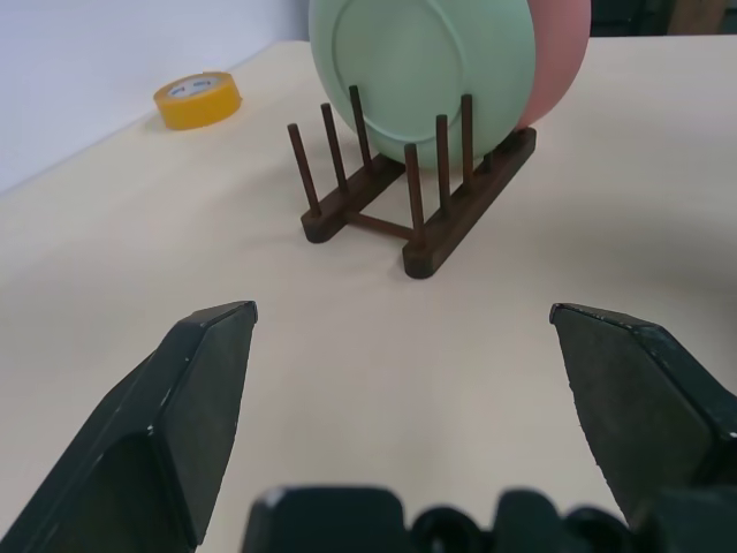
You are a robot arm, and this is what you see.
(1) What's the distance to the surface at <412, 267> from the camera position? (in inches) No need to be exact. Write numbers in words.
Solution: twelve inches
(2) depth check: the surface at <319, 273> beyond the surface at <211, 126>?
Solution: no
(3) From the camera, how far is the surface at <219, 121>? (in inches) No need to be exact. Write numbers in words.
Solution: twenty-two inches
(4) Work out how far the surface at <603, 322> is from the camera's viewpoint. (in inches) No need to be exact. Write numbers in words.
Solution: three inches
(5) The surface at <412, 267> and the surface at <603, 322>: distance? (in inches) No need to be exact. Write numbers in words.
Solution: eight inches
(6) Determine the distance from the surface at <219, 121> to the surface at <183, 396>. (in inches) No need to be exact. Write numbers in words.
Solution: twenty-two inches
